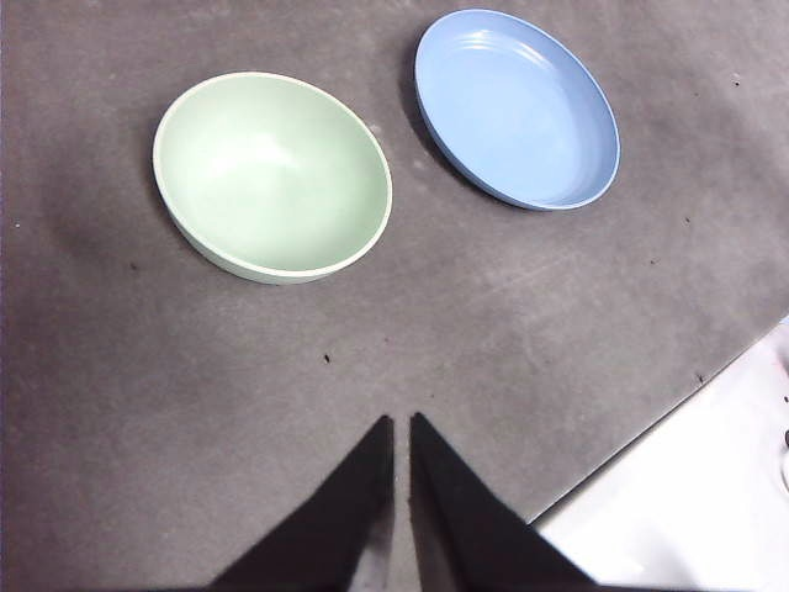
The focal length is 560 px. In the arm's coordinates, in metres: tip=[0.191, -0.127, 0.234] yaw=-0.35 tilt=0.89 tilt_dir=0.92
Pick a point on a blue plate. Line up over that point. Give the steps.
Blue plate: pixel (518, 109)
Going straight down, the gripper lands at: (270, 527)
Error right in the image: about 0.181 m
Error up in the image: about 0.351 m
Image right, in the arm's axes = (cos(yaw), sin(yaw)) = (cos(-0.35), sin(-0.35)) = (0.939, -0.343)
Image up, in the arm's axes = (-sin(yaw), cos(yaw)) = (0.343, 0.939)
Move = error right * image right + error up * image up = 0.181 * (0.939, -0.343) + 0.351 * (0.343, 0.939) = (0.290, 0.268) m
Goal = tip + move = (0.191, -0.127) + (0.290, 0.268) = (0.481, 0.141) m
Distance to move = sqrt(0.290^2 + 0.268^2) = 0.395 m
Lined up to begin with (within 0.02 m)? 0.395 >= 0.02, so no
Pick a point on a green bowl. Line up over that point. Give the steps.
Green bowl: pixel (271, 175)
Going straight down, the gripper lands at: (270, 527)
Error right in the image: about -0.025 m
Error up in the image: about 0.215 m
Image right, in the arm's axes = (cos(yaw), sin(yaw)) = (cos(-0.35), sin(-0.35)) = (0.939, -0.343)
Image up, in the arm's axes = (-sin(yaw), cos(yaw)) = (0.343, 0.939)
Move = error right * image right + error up * image up = -0.025 * (0.939, -0.343) + 0.215 * (0.343, 0.939) = (0.050, 0.210) m
Goal = tip + move = (0.191, -0.127) + (0.050, 0.210) = (0.241, 0.083) m
Distance to move = sqrt(0.050^2 + 0.210^2) = 0.216 m
Lined up to begin with (within 0.02 m)? 0.216 >= 0.02, so no
